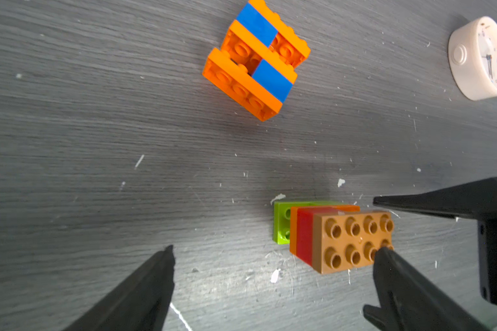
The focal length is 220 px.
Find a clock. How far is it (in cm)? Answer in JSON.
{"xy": [479, 52], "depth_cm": 33.6}
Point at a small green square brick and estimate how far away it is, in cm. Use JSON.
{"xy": [283, 207], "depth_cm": 18.6}
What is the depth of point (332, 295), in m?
0.21
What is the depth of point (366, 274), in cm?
23.1
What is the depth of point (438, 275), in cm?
28.5
